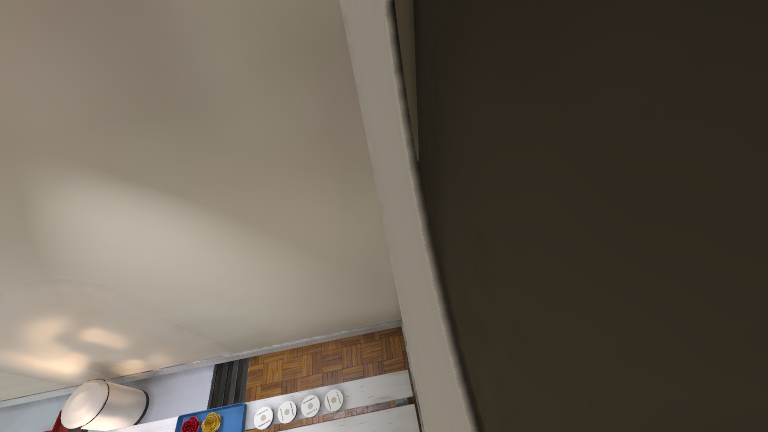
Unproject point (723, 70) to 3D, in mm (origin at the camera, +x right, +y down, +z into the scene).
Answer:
(151, -65, 137)

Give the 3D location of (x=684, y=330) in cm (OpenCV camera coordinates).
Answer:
(17.8, 6.8, 18.1)

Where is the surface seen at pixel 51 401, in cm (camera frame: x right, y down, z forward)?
(-236.2, 131.8, 218.0)

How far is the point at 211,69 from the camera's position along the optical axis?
2.362 feet

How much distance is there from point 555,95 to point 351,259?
1.27m

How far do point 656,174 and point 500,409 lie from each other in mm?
623

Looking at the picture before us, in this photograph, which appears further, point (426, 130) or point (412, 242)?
point (426, 130)

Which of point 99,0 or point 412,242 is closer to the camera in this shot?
point 412,242

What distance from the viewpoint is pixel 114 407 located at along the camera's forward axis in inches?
73.14

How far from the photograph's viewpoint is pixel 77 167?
2.817ft

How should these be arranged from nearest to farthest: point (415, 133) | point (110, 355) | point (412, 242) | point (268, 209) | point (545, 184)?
point (412, 242)
point (545, 184)
point (415, 133)
point (268, 209)
point (110, 355)

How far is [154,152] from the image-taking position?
861 mm

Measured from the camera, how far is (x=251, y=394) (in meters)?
2.06

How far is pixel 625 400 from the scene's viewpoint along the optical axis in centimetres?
24.5

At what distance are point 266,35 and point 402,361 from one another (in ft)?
6.56

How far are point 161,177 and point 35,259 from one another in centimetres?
67.7

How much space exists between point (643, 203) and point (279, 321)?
1.95m

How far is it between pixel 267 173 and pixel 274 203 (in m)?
0.14

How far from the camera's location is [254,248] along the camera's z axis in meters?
1.27

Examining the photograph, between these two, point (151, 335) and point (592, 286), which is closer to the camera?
point (592, 286)

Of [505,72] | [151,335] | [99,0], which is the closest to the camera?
[505,72]

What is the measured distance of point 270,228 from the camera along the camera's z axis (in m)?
1.19

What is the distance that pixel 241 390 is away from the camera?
2.08 m
